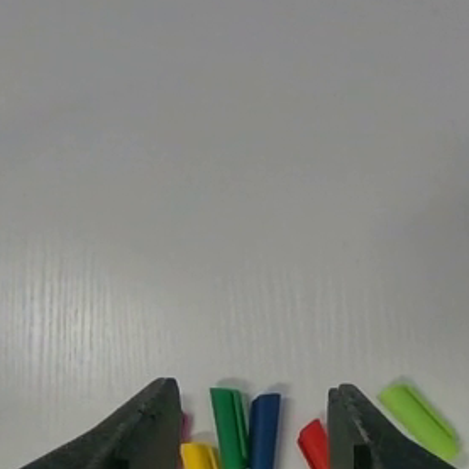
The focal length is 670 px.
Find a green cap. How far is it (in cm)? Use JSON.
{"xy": [403, 400], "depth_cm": 29.7}
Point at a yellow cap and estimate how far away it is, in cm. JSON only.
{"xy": [200, 456], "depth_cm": 31.2}
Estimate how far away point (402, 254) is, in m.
0.318
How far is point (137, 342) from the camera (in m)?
0.339
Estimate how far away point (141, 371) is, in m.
0.335
